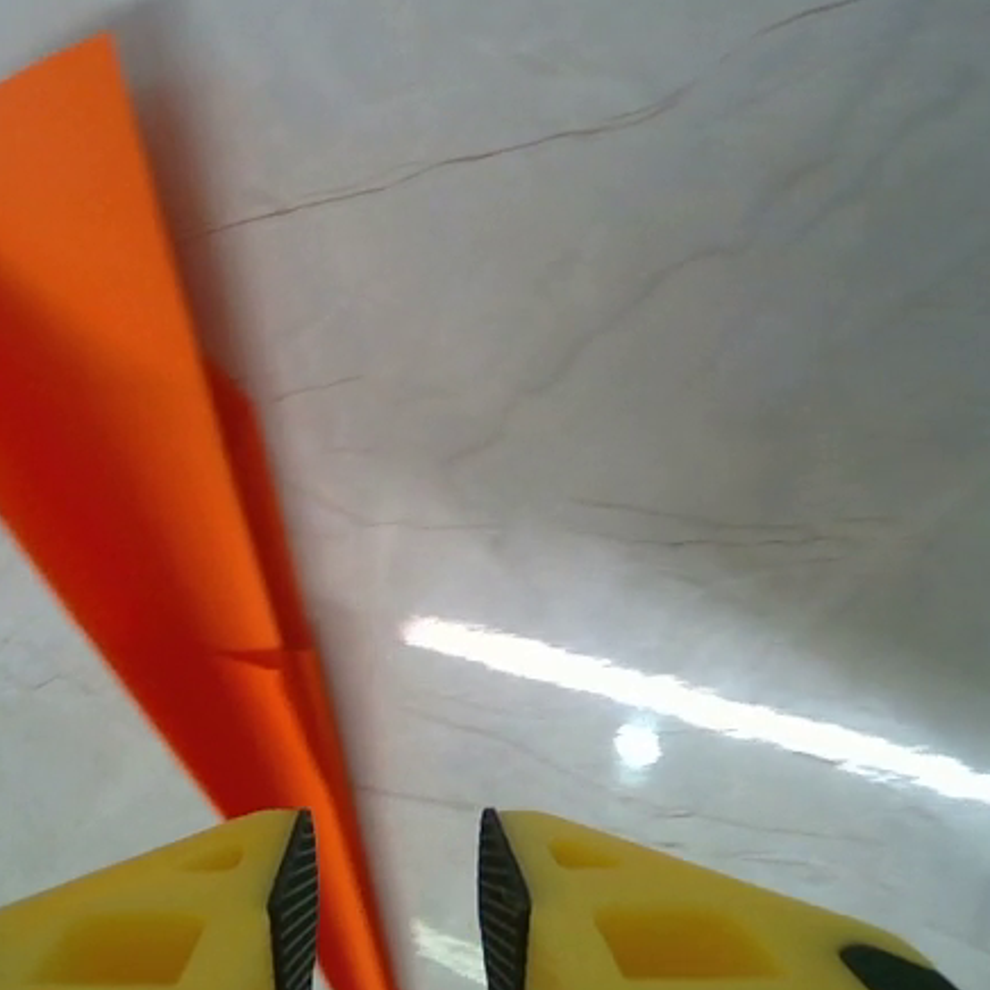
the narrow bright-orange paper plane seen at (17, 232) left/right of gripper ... left
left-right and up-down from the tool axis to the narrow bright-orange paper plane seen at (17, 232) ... 6.6 centimeters to the left; 4.9 centimeters up
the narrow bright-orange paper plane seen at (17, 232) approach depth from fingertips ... 9.4 centimeters
